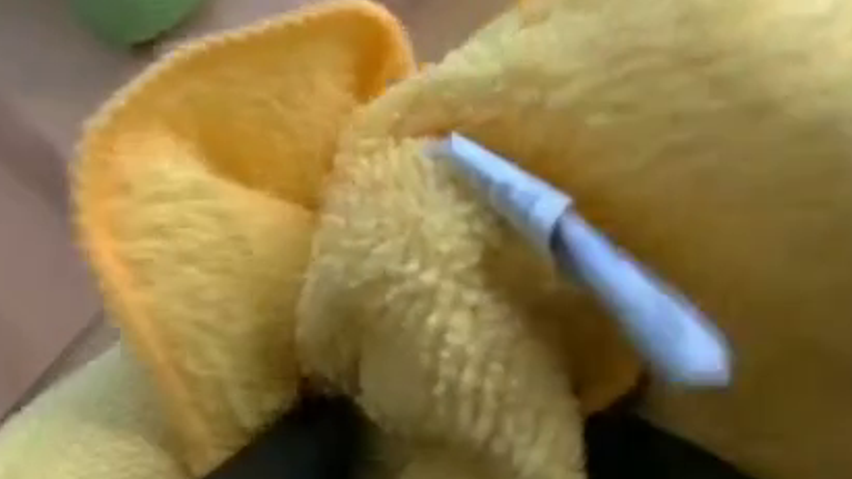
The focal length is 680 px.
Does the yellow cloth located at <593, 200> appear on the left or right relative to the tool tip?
That's right.
